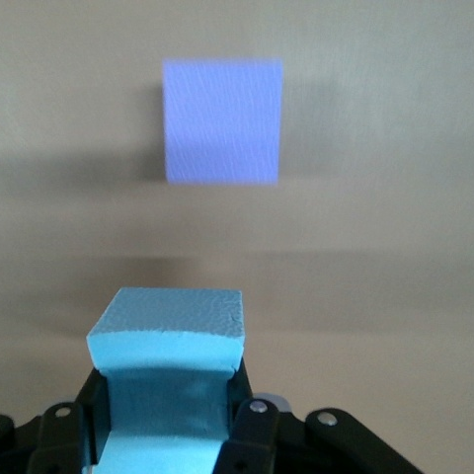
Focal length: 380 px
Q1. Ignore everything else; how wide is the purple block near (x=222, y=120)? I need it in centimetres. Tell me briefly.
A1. Just about 5.8 centimetres.

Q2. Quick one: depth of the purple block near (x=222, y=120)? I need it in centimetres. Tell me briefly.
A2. Approximately 19.0 centimetres.

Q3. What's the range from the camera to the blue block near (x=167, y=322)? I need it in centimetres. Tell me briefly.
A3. About 14.0 centimetres from the camera.

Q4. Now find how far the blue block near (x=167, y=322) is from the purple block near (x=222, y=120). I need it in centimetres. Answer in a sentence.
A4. I'd say 10.5 centimetres.

